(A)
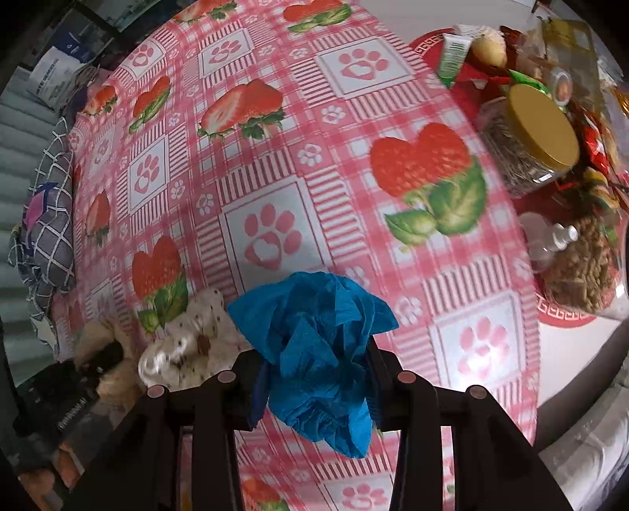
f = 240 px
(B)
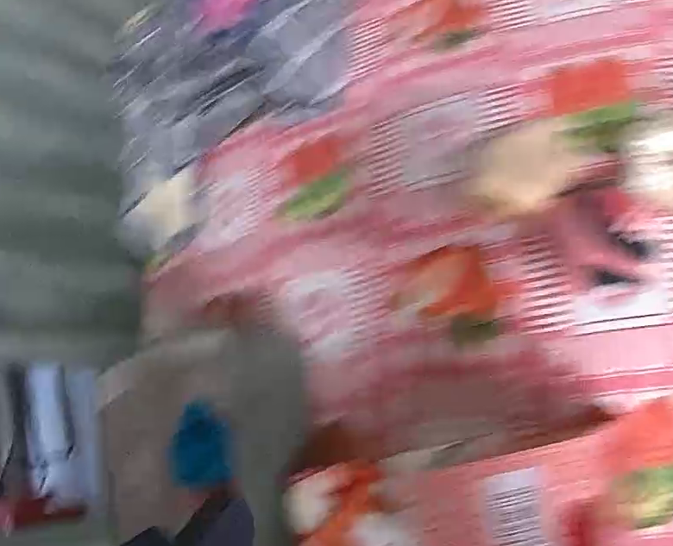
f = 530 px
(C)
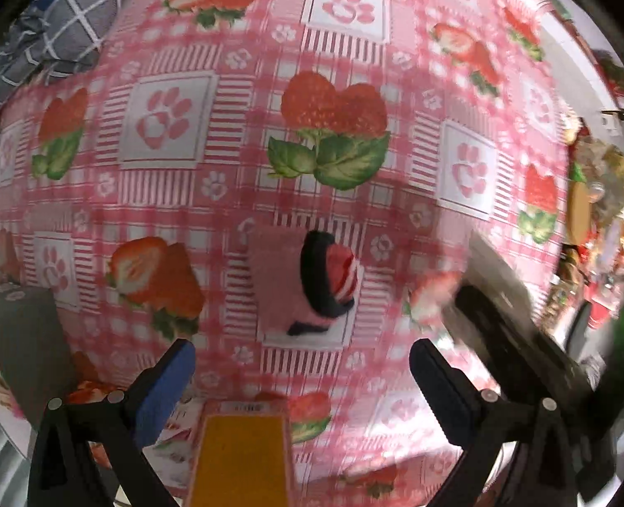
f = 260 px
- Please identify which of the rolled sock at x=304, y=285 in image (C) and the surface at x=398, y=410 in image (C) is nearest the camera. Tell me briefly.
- Looks like the rolled sock at x=304, y=285 in image (C).
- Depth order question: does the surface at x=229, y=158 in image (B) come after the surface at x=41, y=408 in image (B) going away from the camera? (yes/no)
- no
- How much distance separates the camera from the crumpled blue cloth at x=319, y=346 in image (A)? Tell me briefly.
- The crumpled blue cloth at x=319, y=346 in image (A) sits about 0.089 m away.
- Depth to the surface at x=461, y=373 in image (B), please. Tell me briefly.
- Approximately 0.361 m.
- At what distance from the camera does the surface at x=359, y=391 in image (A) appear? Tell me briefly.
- Looks like 0.091 m.
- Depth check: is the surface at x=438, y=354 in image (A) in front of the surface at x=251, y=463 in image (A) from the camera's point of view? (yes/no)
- yes
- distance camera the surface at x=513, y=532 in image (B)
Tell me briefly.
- Roughly 0.178 m from the viewpoint.
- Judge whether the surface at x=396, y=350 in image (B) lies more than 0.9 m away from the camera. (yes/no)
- no
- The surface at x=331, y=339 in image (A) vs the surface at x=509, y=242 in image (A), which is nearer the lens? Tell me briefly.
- The surface at x=331, y=339 in image (A) is closer.
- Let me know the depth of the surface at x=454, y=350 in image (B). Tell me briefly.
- About 0.367 m from the camera.
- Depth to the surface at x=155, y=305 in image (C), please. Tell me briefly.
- It's about 0.167 m away.
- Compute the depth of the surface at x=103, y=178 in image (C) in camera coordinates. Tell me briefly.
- Estimated at 0.140 m.
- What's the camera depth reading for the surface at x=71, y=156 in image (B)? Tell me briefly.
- Roughly 0.966 m from the viewpoint.
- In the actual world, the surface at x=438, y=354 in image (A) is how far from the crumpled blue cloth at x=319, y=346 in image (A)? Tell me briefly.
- It comes to 0.104 m.
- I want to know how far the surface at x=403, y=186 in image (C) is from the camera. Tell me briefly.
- Somewhere near 0.175 m.
